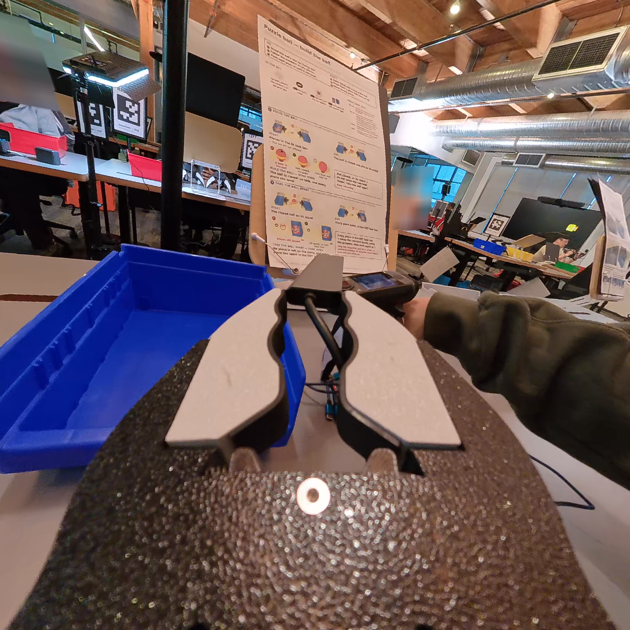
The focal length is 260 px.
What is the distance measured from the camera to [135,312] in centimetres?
41.2

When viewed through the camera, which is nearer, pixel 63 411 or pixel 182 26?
pixel 63 411

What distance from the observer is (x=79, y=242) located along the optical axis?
2.18 metres

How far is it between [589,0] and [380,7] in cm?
230.7

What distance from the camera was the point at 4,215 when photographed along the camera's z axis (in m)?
1.77

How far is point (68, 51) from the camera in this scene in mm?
4645

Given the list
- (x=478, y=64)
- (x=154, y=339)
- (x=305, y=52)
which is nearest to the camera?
(x=154, y=339)

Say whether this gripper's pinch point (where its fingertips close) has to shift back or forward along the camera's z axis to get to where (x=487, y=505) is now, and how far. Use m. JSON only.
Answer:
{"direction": "back", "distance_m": 0.092}

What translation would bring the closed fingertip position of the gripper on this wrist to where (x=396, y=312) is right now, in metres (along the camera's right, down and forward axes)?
(0.093, 0.008, 0.158)

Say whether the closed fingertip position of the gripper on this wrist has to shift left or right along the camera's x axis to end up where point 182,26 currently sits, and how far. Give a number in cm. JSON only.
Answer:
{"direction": "left", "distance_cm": 28.5}

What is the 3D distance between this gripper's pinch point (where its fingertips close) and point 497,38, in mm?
6096

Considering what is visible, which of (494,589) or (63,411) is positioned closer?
(494,589)

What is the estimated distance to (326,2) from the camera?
4.12 m

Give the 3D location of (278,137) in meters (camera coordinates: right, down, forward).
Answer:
(-0.063, -0.310, 0.462)

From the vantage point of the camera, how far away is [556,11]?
307.0 cm

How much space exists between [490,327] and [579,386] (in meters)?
0.08

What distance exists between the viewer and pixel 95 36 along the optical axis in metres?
4.87

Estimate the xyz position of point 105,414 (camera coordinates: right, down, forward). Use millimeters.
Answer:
(-206, 98, 260)

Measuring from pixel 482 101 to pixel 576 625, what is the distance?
5.61m

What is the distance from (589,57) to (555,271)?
7.346 ft

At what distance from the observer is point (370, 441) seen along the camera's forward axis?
0.07 metres

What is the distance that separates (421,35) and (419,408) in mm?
5693

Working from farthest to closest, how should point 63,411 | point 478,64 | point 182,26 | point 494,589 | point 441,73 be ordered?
point 441,73, point 478,64, point 182,26, point 63,411, point 494,589

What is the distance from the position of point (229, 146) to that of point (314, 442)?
5.359 feet

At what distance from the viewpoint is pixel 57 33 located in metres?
4.61

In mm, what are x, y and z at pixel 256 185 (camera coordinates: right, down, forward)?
(-99, -219, 447)

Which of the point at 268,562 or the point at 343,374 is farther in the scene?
the point at 343,374
